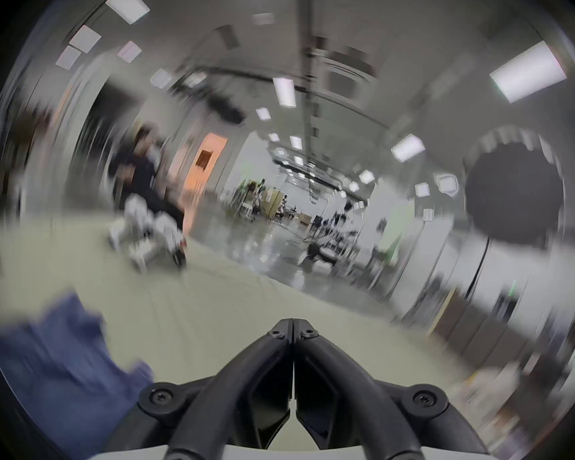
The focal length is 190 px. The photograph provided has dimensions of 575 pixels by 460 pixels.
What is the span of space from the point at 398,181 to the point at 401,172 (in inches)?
15.60

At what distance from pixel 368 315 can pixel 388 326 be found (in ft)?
4.960

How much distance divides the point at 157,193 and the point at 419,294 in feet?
11.170

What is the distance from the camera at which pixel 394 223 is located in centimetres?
384.9

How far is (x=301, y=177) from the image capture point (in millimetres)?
7252

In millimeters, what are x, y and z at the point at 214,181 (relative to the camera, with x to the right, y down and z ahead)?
(-2727, -1810, 6580)

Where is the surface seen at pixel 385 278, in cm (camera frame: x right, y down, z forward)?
(213.1, 103.0, 364.9)

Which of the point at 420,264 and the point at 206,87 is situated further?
the point at 206,87

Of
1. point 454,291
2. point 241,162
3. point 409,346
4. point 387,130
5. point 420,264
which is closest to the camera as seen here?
point 409,346

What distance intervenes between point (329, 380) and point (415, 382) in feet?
2.354

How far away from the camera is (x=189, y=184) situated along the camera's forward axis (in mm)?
6344

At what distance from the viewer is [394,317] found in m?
2.276

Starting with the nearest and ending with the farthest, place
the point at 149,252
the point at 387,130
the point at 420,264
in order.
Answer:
the point at 149,252
the point at 420,264
the point at 387,130

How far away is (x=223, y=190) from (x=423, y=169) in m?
7.353

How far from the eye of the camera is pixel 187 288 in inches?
22.80

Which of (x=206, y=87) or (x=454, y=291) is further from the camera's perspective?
(x=206, y=87)

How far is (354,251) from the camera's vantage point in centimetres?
411.1

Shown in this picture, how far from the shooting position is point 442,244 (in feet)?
6.866

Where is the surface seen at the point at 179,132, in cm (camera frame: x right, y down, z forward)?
(-404.6, -366.7, 576.2)

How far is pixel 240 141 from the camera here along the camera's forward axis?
655.1 centimetres

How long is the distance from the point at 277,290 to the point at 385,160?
264.59 inches

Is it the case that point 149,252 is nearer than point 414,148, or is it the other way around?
point 149,252

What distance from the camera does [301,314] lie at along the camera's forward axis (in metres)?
0.731
